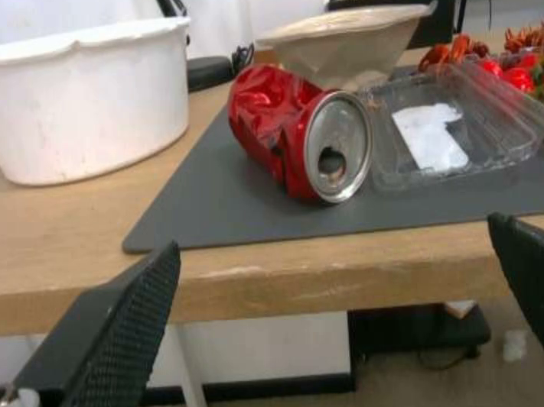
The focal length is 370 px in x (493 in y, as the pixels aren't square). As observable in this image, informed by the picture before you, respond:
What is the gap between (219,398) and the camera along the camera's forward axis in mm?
1140

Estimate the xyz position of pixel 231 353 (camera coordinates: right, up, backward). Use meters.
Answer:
(-0.118, -0.331, -1.105)

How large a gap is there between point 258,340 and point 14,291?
891 mm

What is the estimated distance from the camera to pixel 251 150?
0.303 meters

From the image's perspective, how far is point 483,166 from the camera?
22.0 cm

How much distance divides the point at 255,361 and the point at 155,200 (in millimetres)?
880

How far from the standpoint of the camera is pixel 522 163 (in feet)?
0.776

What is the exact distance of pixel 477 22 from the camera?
2.504 m

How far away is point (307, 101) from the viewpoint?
0.893 feet

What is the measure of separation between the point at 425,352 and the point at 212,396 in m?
0.667

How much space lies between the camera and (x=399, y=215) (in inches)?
8.55

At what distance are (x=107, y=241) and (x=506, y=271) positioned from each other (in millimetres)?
241

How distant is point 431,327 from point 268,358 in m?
0.517

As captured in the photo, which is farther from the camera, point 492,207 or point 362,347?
point 362,347

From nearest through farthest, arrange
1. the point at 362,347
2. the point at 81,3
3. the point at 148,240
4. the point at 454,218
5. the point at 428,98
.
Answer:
the point at 454,218
the point at 148,240
the point at 428,98
the point at 81,3
the point at 362,347

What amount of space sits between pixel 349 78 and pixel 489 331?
0.957 m

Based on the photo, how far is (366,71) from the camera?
17.04 inches

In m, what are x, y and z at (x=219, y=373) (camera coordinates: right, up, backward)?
(-0.155, -0.383, -1.131)

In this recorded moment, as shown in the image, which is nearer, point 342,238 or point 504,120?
point 342,238

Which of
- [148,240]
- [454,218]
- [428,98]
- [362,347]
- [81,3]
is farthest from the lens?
[362,347]

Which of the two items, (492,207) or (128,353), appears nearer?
(128,353)

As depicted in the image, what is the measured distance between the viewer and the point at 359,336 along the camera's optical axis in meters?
1.166

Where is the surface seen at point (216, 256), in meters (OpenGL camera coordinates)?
(-0.033, -0.023, -0.223)
